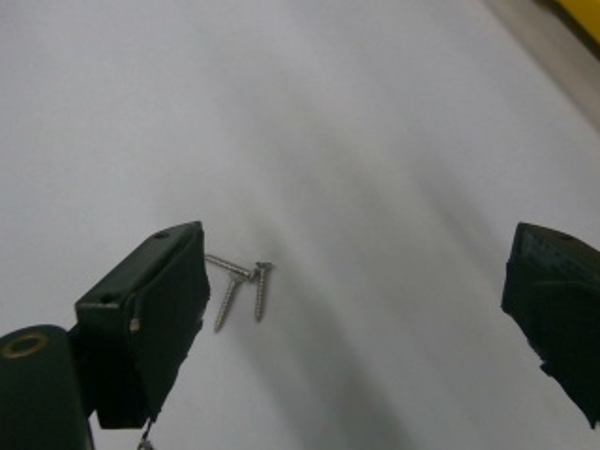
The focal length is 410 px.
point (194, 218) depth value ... 18.0 centimeters.
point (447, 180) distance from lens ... 19.2 centimeters.
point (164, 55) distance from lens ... 20.1 centimeters.
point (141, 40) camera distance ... 20.2 centimeters.
